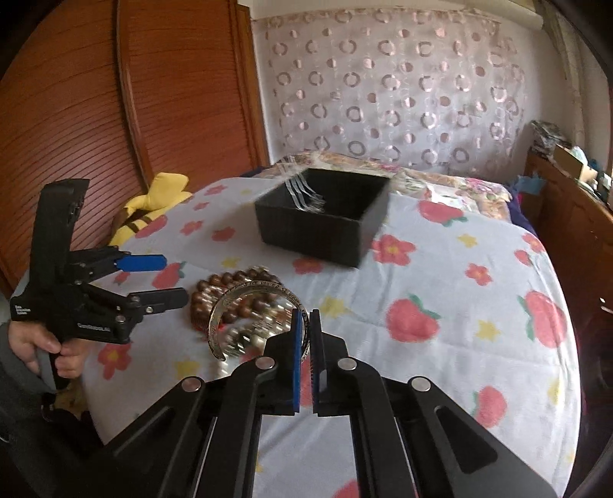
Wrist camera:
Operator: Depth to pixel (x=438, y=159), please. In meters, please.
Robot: 1.62
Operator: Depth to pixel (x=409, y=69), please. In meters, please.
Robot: 1.24
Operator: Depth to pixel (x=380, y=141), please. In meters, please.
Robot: 1.76
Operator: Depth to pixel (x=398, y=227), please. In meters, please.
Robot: 0.29
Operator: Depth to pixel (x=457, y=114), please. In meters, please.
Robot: 1.30
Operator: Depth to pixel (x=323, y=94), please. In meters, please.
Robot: 1.67
